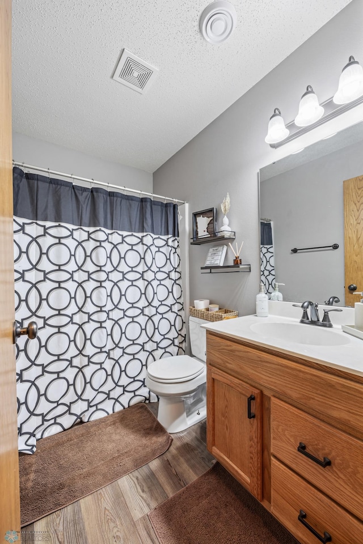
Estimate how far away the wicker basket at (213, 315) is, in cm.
173.7
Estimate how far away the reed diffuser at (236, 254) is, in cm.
168.0
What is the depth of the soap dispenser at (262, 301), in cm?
141.2
